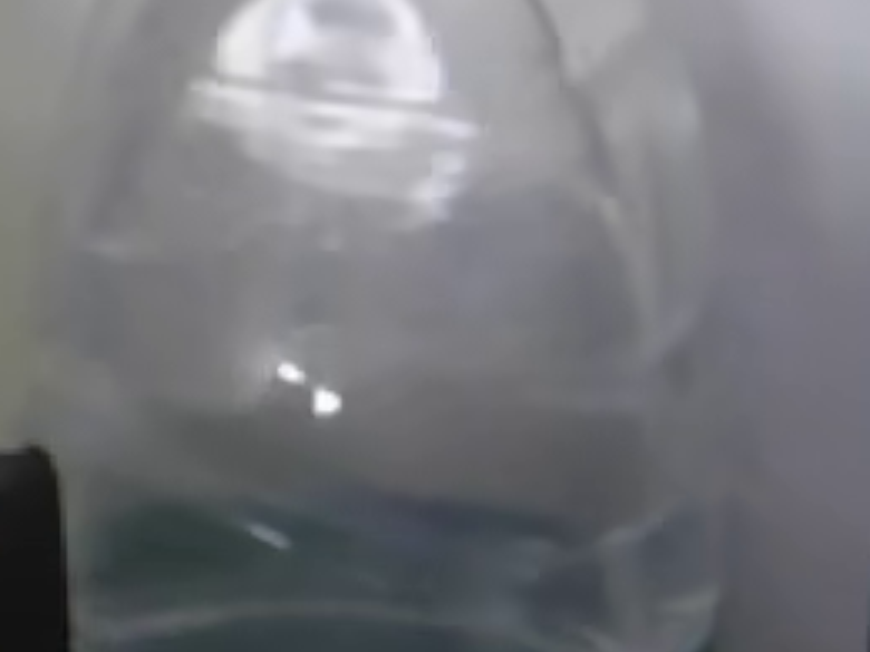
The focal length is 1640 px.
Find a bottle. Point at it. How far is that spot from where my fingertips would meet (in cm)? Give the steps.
Where the fingertips would meet: pixel (470, 624), depth ≈ 12.0 cm
Bottle: pixel (376, 282), depth ≈ 15.3 cm
Forward = object depth − fingertip depth = 15.3 − 12.0 = 3.3 cm
Right of the fingertips ≈ -0.8 cm
Down from the fingertips ≈ -2.2 cm
Distance = √(forward² + right² + down²) = √(3.3² + (-0.8)² + (-2.2)²) = 4.0 cm
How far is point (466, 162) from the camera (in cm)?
15.4
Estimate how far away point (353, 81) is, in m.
0.155
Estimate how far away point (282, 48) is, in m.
0.156
